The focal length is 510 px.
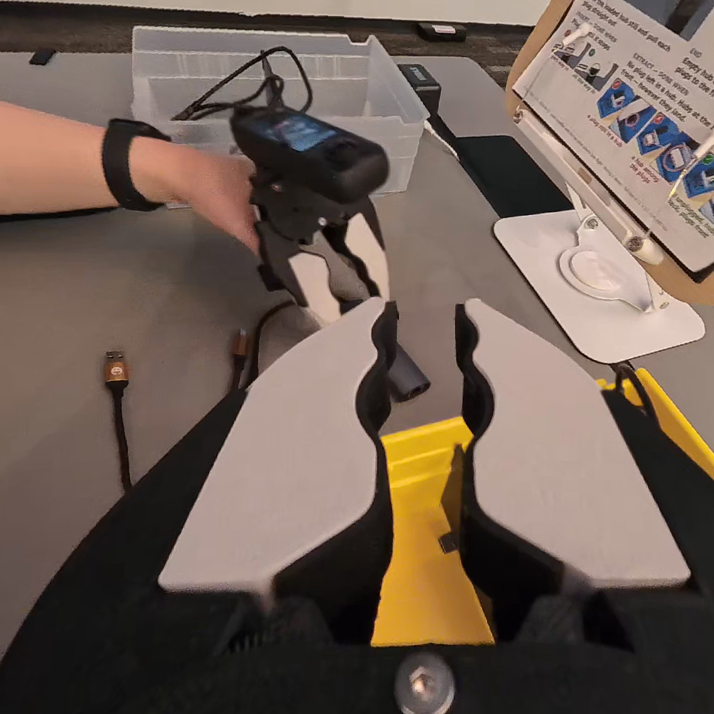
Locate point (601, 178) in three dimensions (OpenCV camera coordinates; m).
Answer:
(0.205, -0.148, 0.386)

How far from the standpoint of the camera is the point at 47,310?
1.530 ft

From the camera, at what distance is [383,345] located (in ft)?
0.389

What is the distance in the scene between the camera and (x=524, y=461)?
7.8 cm

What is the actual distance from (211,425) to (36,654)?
37 mm

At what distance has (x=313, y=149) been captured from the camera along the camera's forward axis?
1.037 ft

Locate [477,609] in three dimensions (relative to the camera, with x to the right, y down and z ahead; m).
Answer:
(0.081, 0.161, 0.324)

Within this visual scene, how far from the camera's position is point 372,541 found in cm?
7.4

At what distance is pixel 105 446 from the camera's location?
0.392m

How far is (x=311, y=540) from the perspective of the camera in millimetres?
71

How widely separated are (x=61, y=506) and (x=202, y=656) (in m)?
0.353

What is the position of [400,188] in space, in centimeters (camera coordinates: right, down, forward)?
(5.9, -20.6, 60.4)

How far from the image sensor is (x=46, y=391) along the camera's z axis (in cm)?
41.9

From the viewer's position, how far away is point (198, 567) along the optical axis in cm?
7.1
